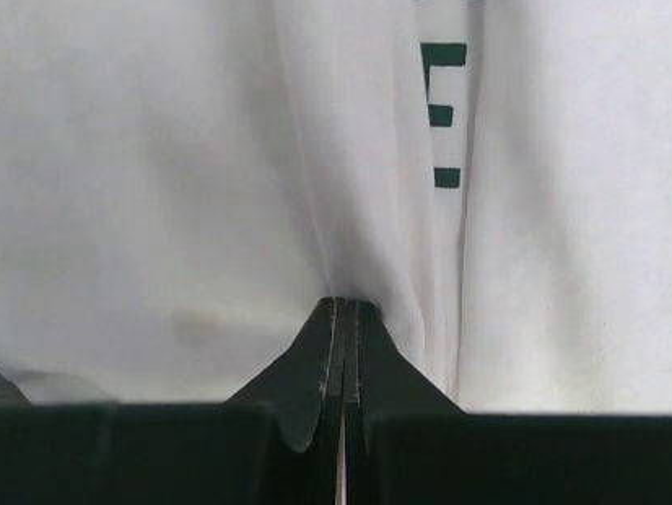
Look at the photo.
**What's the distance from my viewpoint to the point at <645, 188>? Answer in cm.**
13.1

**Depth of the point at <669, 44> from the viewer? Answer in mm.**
121

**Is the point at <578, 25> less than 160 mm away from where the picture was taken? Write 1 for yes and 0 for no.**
1

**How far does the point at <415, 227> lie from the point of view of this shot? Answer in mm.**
136

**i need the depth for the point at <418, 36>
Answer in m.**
0.124

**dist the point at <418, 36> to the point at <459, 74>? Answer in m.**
0.011

